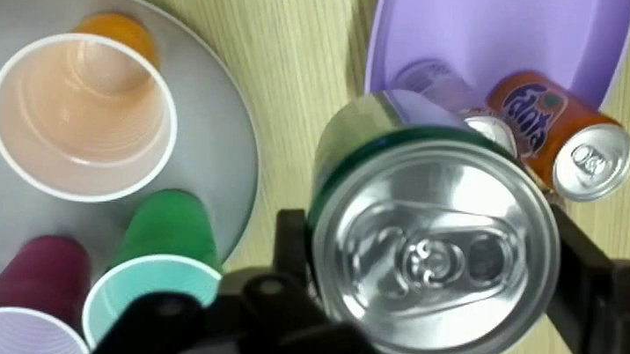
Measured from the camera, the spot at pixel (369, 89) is 0.460 meters away.
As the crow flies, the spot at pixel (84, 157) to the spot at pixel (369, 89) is 0.201 meters.
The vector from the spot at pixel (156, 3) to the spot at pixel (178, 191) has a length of 0.138 meters.
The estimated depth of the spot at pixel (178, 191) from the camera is 0.485 meters.
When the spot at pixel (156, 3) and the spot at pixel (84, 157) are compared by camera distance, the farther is the spot at pixel (156, 3).
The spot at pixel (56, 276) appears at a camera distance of 0.423 meters.
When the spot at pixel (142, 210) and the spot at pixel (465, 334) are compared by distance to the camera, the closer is the spot at pixel (465, 334).
